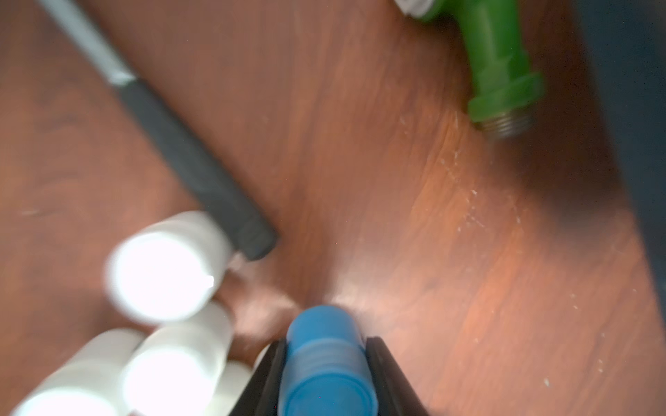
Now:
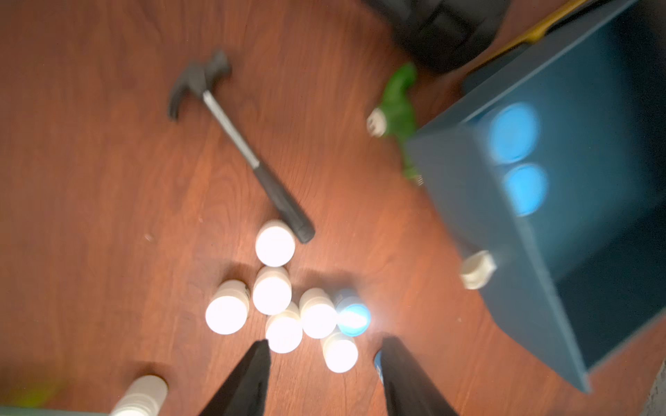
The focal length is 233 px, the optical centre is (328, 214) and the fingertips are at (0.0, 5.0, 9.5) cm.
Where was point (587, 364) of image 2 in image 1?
out of view
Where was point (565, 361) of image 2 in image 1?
out of view
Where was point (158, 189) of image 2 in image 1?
out of view
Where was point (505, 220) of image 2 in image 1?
out of view
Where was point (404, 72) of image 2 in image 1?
out of view
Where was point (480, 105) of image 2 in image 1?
out of view
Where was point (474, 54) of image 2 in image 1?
out of view
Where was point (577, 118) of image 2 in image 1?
out of view
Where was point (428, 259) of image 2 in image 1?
[504, 281]
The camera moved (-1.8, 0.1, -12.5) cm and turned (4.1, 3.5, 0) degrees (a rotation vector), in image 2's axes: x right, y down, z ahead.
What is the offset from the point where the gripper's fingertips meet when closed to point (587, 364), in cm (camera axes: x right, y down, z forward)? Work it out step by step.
Same point in image 1: out of view, so can't triangulate
Depth by eye ≈ 15.9 cm
Right of the camera ≈ 17.8 cm
Down from the camera ≈ 9.5 cm
From the fingertips = (right, down, depth) − fingertips = (17.8, 9.5, 15.9) − (0.0, 5.0, 9.5) = (17.8, 4.5, 6.4) cm
Between the fingers? no
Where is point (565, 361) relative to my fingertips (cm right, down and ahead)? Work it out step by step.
Same point in image 1: out of view, so can't triangulate
Depth by eye ≈ 15.5 cm
Right of the camera ≈ 15.9 cm
Down from the camera ≈ 9.1 cm
From the fingertips = (right, down, depth) − fingertips = (15.9, 9.1, 15.5) − (0.0, 5.0, 9.5) = (15.9, 4.1, 6.0) cm
Between the fingers? no
